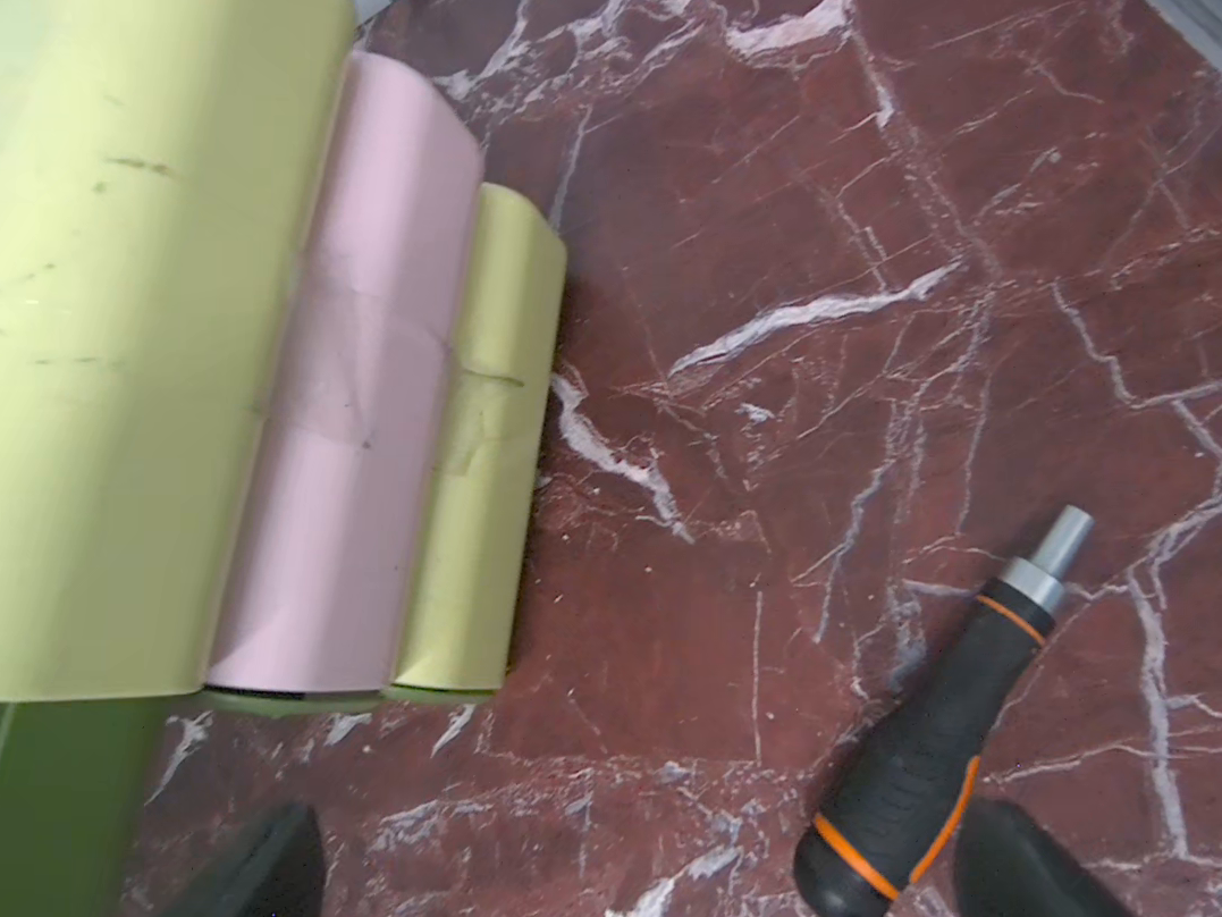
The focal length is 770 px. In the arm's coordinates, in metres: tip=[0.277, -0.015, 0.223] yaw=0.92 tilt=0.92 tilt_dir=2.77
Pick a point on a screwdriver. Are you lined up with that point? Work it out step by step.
Screwdriver: pixel (891, 813)
Spot straight below the gripper: (827, 791)
Gap right in the picture ≈ 0.021 m
Gap up in the picture ≈ -0.006 m
Picture right, in the arm's axes = (cos(yaw), sin(yaw)) = (cos(0.92), sin(0.92)) = (0.606, 0.796)
Picture up, in the arm's axes = (-sin(yaw), cos(yaw)) = (-0.796, 0.606)
Move = gap right × picture right + gap up × picture up = 0.021 × (0.606, 0.796) + (-0.006) × (-0.796, 0.606) = (0.018, 0.013) m
Goal = tip + move = (0.277, -0.015) + (0.018, 0.013) = (0.295, -0.002) m
Distance to move = √(0.018² + 0.013²) = 0.022 m
Lined up (within 0.02 m)? 0.022 ≥ 0.02, so no
